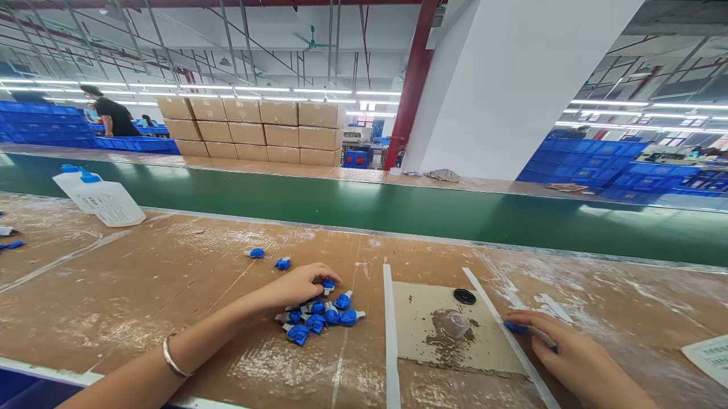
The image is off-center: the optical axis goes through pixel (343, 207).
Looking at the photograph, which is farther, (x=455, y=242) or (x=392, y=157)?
(x=392, y=157)

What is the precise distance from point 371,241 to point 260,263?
274 millimetres

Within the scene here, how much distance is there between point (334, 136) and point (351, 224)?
93.4 centimetres

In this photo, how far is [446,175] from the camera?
122.2 cm

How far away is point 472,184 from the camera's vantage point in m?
1.248

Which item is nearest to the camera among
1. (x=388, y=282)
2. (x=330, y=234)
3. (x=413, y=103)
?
(x=388, y=282)

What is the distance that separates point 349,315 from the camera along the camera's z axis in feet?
0.915

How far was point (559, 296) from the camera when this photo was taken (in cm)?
35.8

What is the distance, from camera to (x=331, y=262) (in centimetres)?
40.3

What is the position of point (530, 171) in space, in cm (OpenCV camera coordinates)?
(156.5, -40.3, 151.8)

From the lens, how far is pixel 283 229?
527 mm

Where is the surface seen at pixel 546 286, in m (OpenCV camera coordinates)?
(0.426, 0.217, 0.379)

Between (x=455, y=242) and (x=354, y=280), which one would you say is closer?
(x=354, y=280)

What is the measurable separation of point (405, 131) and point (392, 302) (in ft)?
6.696

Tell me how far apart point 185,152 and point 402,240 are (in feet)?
8.202

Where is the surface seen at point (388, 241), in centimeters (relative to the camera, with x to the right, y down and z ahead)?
(12.3, 11.9, 49.3)

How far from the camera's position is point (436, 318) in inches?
11.57

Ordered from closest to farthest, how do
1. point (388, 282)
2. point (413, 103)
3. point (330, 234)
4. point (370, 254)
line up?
point (388, 282), point (370, 254), point (330, 234), point (413, 103)

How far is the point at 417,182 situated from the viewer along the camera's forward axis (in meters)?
1.192

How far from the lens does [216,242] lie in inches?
18.19

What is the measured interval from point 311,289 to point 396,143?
202.1 centimetres

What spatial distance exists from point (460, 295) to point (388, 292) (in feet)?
0.437

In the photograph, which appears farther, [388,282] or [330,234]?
[330,234]
